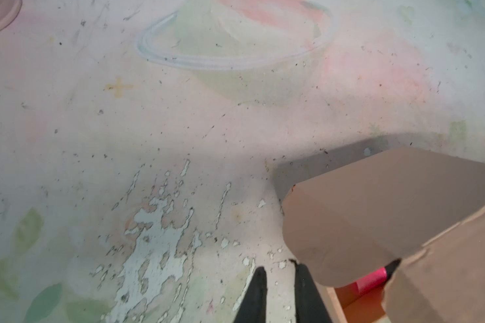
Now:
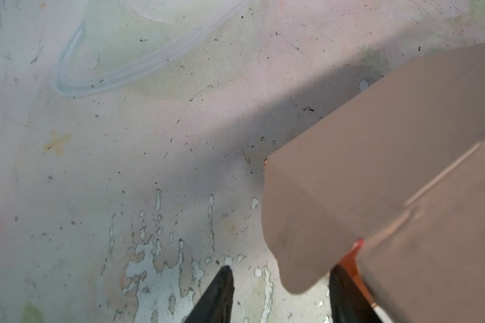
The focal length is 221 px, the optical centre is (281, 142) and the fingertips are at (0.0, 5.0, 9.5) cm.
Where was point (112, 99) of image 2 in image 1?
[177, 75]
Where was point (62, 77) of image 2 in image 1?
[144, 41]
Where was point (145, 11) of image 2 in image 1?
[227, 26]
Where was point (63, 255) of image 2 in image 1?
[84, 180]
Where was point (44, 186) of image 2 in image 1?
[93, 115]
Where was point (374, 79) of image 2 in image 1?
[376, 150]
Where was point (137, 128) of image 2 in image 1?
[190, 105]
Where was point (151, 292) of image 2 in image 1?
[150, 242]
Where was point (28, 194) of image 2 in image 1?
[76, 116]
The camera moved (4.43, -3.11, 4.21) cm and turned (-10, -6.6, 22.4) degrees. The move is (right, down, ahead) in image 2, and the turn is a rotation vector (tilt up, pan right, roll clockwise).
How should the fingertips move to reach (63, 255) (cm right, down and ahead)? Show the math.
Same point in image 1: (84, 180)
Lens distortion: small
Corrected for the turn = (84, 180) rotated by (10, 6.6, -22.4) degrees = (150, 199)
Parallax in x = 150 − 63 = 87 px
Pixels from centre = 150 − 281 = -131 px
Depth = (focal length × move right − pixels from centre × move ahead) / parallax = (221 × 4.43 − (-131) × 4.21) / 87 = (979.03 − (-551.51)) / 87 = 1530.54 / 87 = 17.6 cm
Right of the camera ≈ -17.4 cm
Down from the camera ≈ 8.4 cm
Offset = (right, down, depth) − fingertips = (-17.4, 8.4, 17.6) − (0.0, 5.0, 9.5) = (-17.4, 3.4, 8.1) cm
Between the fingers? no
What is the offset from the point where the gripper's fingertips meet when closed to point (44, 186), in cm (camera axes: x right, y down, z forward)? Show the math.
Same point in image 1: (93, 115)
Lens distortion: small
Corrected for the turn = (93, 115) rotated by (10, 6.6, -22.4) degrees = (128, 144)
Parallax in x = 128 − 44 = 84 px
Pixels from centre = 128 − 281 = -153 px
Depth = (focal length × move right − pixels from centre × move ahead) / parallax = (221 × 4.43 − (-153) × 4.21) / 84 = (979.03 − (-644.13)) / 84 = 1623.16 / 84 = 19.3 cm
Right of the camera ≈ -20.7 cm
Down from the camera ≈ 3.5 cm
Offset = (right, down, depth) − fingertips = (-20.7, 3.5, 19.3) − (0.0, 5.0, 9.5) = (-20.7, -1.5, 9.8) cm
Between the fingers? no
